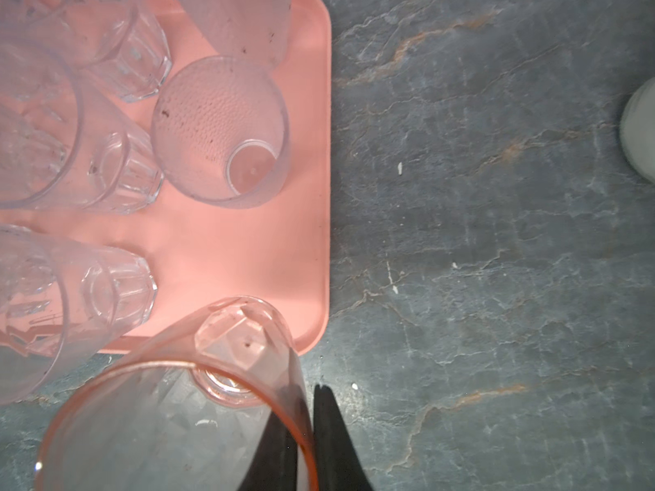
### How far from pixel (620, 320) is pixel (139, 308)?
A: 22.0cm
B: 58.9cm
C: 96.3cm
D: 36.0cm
D

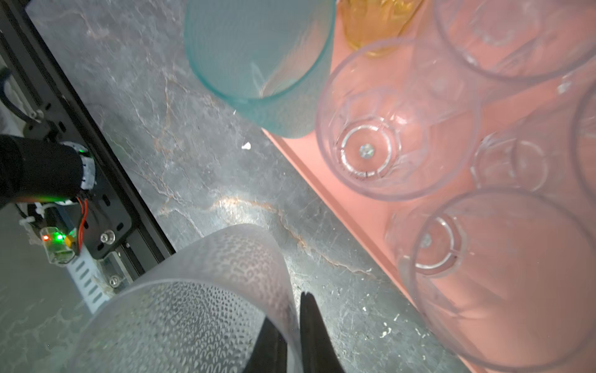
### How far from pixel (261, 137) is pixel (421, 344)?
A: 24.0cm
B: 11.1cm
A

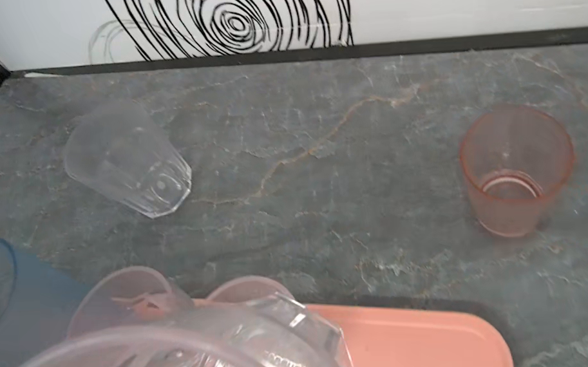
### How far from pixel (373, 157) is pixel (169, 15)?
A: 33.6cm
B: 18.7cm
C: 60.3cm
A

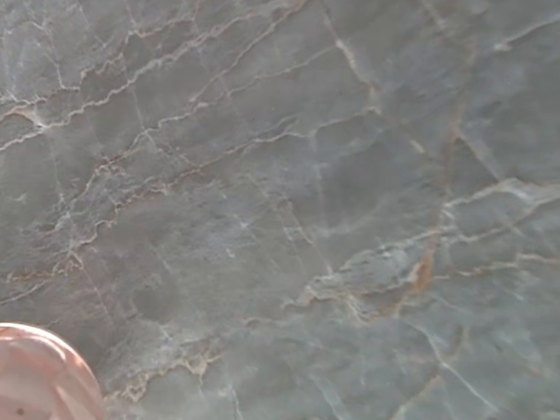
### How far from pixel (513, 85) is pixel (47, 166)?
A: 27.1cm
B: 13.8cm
B

